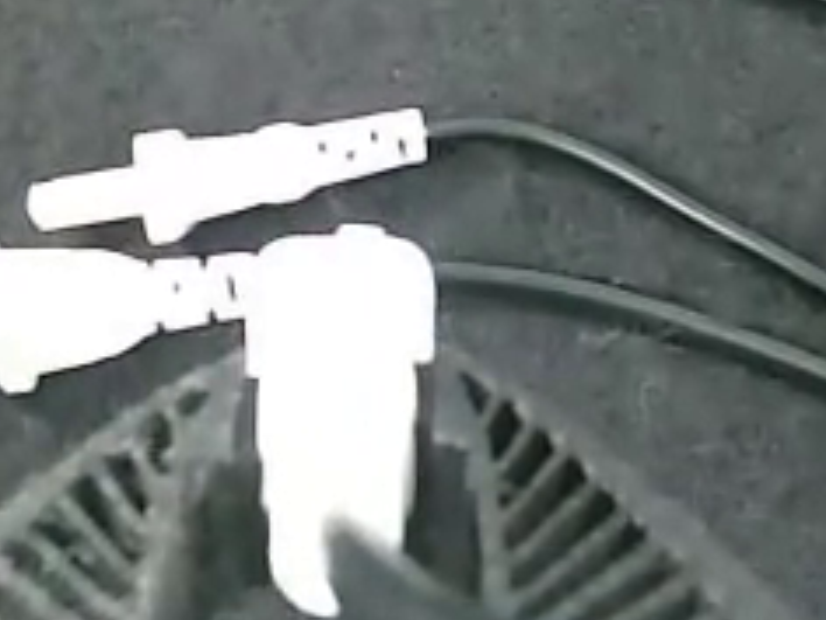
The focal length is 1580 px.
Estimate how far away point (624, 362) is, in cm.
20.5
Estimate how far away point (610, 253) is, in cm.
21.0
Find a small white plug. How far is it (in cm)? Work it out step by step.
Location: (183, 183)
Edges: (28, 199), (408, 166)
Apparent size = sqrt((408 - 28)^2 + (199 - 166)^2) = 381 px
Actual size: about 5.2 cm
Depth = focal length * actual size / apparent size = 1580 * 5.2 / 381 = 21.6 cm
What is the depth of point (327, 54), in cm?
22.7
